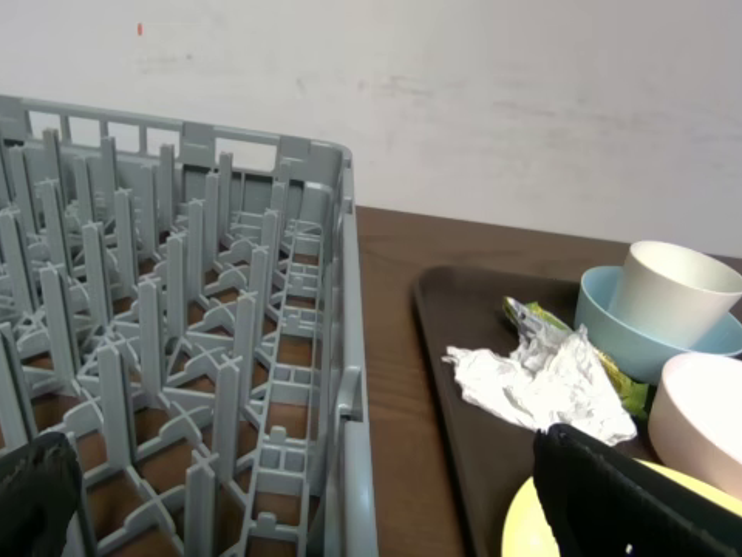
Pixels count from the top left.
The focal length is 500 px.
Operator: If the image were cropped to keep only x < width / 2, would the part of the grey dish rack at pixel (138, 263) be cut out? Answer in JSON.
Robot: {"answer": "no"}
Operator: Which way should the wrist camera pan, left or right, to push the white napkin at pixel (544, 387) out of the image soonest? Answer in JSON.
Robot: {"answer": "left"}
